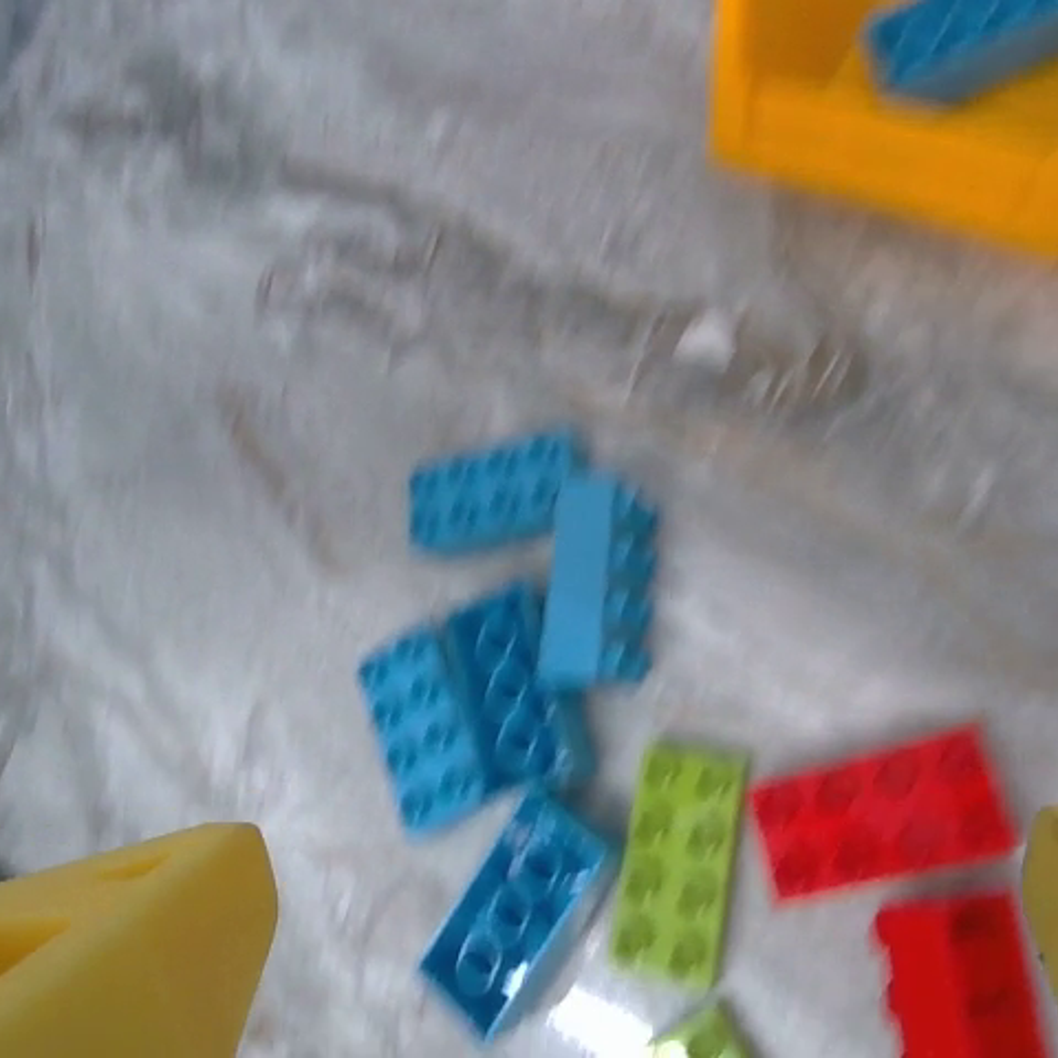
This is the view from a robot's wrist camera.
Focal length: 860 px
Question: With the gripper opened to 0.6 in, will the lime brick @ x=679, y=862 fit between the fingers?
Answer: no

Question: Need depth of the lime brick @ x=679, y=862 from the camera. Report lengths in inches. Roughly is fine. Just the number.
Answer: 10

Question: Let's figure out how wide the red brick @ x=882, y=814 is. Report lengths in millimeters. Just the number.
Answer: 31

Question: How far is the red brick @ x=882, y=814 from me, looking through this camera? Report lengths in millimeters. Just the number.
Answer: 222

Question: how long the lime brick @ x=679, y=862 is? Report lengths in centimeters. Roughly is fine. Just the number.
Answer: 6

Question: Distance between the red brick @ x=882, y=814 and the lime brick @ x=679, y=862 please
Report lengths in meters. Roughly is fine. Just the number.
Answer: 0.06

